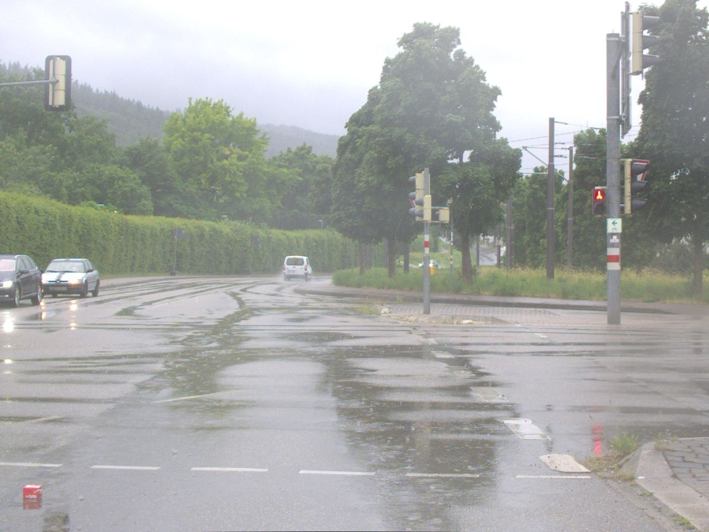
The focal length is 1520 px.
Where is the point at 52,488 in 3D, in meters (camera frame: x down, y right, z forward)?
(1.34, -1.83, 9.18)

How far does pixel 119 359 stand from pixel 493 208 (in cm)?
3496

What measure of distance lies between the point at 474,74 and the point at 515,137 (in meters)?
3.86

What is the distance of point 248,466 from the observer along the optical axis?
10504mm

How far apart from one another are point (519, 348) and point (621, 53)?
11.0 meters

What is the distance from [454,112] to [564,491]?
43.4 meters

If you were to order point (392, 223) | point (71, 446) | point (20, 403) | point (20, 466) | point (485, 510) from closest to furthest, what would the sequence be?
point (485, 510)
point (20, 466)
point (71, 446)
point (20, 403)
point (392, 223)

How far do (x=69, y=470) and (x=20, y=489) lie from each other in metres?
0.93

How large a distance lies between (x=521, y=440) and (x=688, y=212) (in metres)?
34.7

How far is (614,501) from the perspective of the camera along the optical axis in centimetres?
917

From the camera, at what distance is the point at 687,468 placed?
9994mm

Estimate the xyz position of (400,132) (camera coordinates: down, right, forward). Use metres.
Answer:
(-4.61, 1.62, 53.06)

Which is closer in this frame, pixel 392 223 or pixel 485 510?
pixel 485 510

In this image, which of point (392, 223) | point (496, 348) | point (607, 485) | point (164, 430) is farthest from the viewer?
point (392, 223)

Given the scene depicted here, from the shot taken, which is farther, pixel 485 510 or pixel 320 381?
pixel 320 381

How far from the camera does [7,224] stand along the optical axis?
62536 mm

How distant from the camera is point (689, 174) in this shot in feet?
158

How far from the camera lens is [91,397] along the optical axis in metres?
15.3

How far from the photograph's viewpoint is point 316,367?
1929 cm

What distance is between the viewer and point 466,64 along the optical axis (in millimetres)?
53042

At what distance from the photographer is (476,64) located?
53370mm

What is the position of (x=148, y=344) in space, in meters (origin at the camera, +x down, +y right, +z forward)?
(1.20, -3.17, 23.31)

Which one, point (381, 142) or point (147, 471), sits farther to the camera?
point (381, 142)
